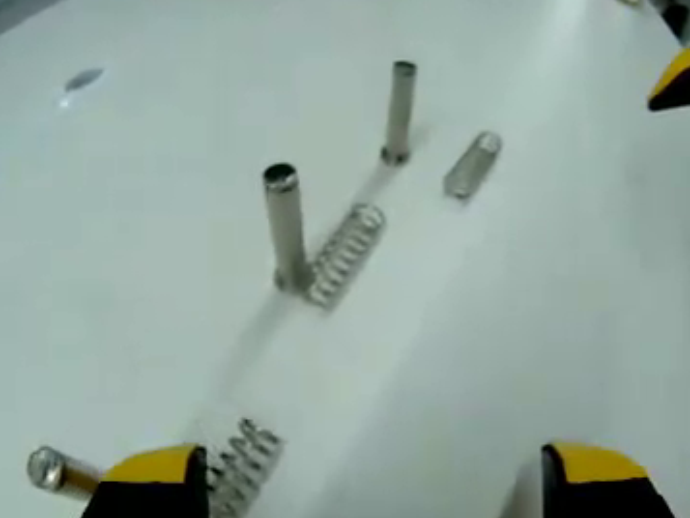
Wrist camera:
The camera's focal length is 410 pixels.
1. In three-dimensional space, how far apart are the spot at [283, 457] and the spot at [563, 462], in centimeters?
My estimate is 8.9 cm.
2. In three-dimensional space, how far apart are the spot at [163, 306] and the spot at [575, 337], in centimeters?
My estimate is 17.7 cm.
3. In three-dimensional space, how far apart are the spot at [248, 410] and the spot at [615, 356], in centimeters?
My estimate is 15.4 cm.
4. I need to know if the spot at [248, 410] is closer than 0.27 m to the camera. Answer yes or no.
yes
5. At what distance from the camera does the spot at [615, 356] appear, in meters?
Roughly 0.148 m.
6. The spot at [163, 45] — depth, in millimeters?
Around 336 mm.
